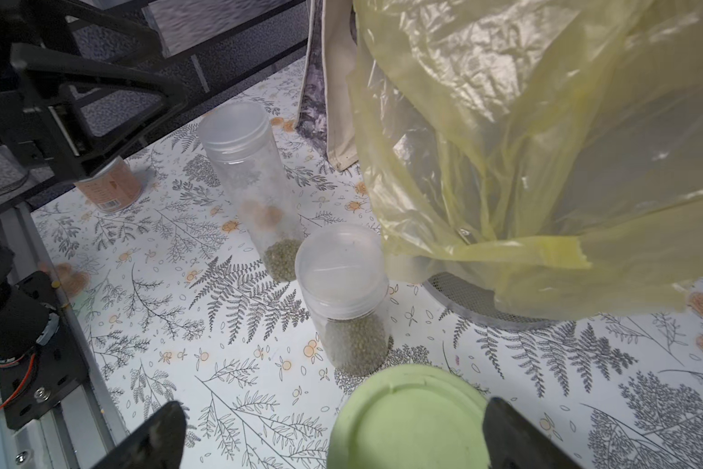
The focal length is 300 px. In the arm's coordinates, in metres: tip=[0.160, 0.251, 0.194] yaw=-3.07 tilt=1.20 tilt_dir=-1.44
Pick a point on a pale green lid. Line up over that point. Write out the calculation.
Pale green lid: at (409, 456)
Where the gripper would land: (347, 450)
Error right in the image ≈ 0.026 m
Error up in the image ≈ -0.002 m
Image right, in the arm's axes = (cos(yaw), sin(yaw)) = (cos(-3.07), sin(-3.07)) = (-0.997, -0.072)
Image up, in the arm's axes = (-sin(yaw), cos(yaw)) = (0.072, -0.997)
Move = error right · image right + error up · image up = 0.026 · (-0.997, -0.072) + (-0.002) · (0.072, -0.997) = (-0.026, 0.000) m
Target = tip + move = (0.160, 0.251) + (-0.026, 0.000) = (0.134, 0.251) m
Length of the move = √((-0.026)² + 0.000²) = 0.026 m
Lined up to begin with (within 0.02 m)? 0.026 ≥ 0.02, so no
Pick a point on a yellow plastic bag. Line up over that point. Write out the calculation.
Yellow plastic bag: at (557, 97)
Where the gripper would land: (347, 450)
Error right in the image ≈ 0.084 m
Error up in the image ≈ 0.079 m
Image right, in the arm's axes = (cos(yaw), sin(yaw)) = (cos(-3.07), sin(-3.07)) = (-0.997, -0.072)
Image up, in the arm's axes = (-sin(yaw), cos(yaw)) = (0.072, -0.997)
Move = error right · image right + error up · image up = 0.084 · (-0.997, -0.072) + 0.079 · (0.072, -0.997) = (-0.078, -0.085) m
Target = tip + move = (0.160, 0.251) + (-0.078, -0.085) = (0.082, 0.166) m
Length of the move = √((-0.078)² + (-0.085)²) = 0.115 m
Lined up to begin with (within 0.02 m)? 0.115 ≥ 0.02, so no
